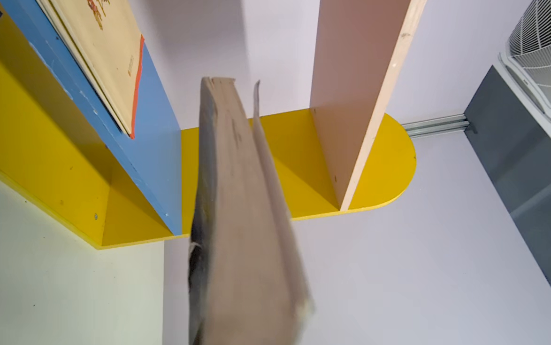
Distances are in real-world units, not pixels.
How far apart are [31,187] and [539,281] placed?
106.9 centimetres

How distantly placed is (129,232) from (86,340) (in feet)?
0.497

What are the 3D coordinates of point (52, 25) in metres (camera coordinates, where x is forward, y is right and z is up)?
(0.198, -0.159, 0.098)

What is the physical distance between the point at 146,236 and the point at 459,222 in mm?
807

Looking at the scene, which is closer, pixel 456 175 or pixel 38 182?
pixel 38 182

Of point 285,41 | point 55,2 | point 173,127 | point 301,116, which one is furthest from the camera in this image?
point 285,41

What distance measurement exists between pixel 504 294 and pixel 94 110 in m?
0.964

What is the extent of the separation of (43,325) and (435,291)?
0.830m

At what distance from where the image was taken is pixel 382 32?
26.8 centimetres

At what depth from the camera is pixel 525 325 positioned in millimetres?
827

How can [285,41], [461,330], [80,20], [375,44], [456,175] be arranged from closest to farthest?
[80,20], [375,44], [285,41], [461,330], [456,175]

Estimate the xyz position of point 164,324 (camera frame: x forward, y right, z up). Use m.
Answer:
(0.777, -0.281, -0.353)

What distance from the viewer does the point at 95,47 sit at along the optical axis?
9.53 inches

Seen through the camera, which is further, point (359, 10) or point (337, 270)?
point (337, 270)

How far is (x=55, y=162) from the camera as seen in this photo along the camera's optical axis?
1.270ft

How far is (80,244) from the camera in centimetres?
44.8

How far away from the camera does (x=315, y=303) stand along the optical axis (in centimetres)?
83.4

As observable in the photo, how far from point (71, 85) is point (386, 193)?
43.7 centimetres

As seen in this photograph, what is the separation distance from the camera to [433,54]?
812 mm

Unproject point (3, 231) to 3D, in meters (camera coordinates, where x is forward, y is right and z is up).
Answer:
(0.302, -0.291, -0.059)

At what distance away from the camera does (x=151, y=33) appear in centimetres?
59.6

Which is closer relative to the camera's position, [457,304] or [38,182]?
[38,182]

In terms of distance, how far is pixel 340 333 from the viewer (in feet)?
2.654
